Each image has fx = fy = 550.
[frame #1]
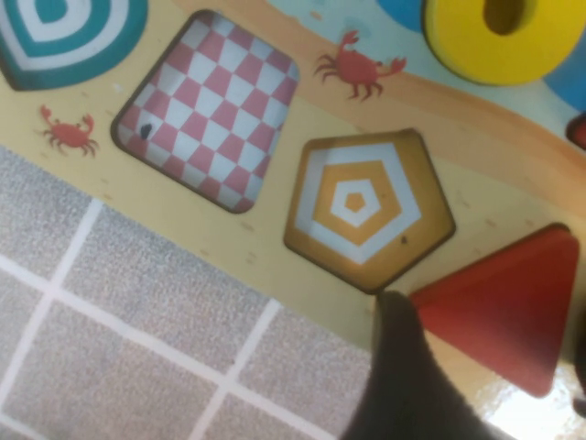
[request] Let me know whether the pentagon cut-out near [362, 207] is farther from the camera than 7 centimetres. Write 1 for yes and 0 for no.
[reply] 1
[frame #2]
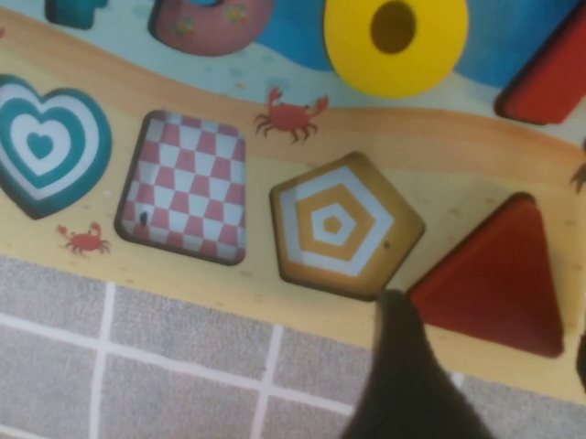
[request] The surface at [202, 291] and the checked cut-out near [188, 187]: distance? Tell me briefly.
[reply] As the crow flies, the surface at [202, 291] to the checked cut-out near [188, 187] is 2.8 centimetres.
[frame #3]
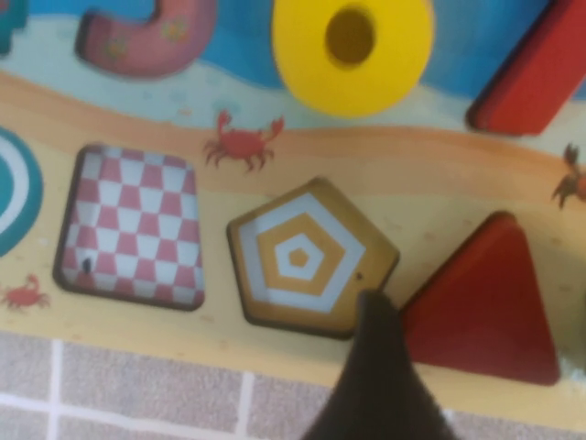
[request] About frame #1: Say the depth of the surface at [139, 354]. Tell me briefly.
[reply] Measured from the camera, the surface at [139, 354] is 13.9 centimetres away.
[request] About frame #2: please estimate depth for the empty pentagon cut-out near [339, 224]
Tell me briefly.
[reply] The empty pentagon cut-out near [339, 224] has a depth from the camera of 13.5 centimetres.
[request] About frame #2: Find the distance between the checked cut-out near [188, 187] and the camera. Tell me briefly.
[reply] The checked cut-out near [188, 187] appears at a camera distance of 14.0 centimetres.
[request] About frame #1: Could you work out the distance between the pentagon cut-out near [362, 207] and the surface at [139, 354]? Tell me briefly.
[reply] The Euclidean distance from the pentagon cut-out near [362, 207] to the surface at [139, 354] measures 6.6 centimetres.
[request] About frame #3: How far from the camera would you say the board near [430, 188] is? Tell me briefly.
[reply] The z-distance from the camera to the board near [430, 188] is 11.4 centimetres.
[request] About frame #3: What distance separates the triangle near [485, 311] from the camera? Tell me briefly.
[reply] The triangle near [485, 311] appears at a camera distance of 11.8 centimetres.
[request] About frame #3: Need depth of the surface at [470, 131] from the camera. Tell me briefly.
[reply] Measured from the camera, the surface at [470, 131] is 11.0 centimetres away.
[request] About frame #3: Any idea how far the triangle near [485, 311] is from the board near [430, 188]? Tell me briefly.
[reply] Straight-line distance, the triangle near [485, 311] to the board near [430, 188]: 2.9 centimetres.
